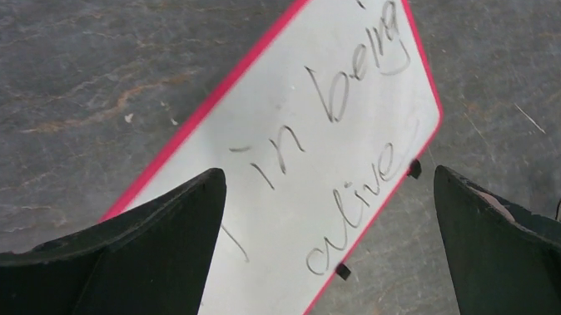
[request] Within 5 centimeters, is the end effector aimed at the whiteboard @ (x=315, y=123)? Yes or no?
[reply] No
[request] What's the range from the camera to the whiteboard, in cm?
[reply] About 30.0 centimeters
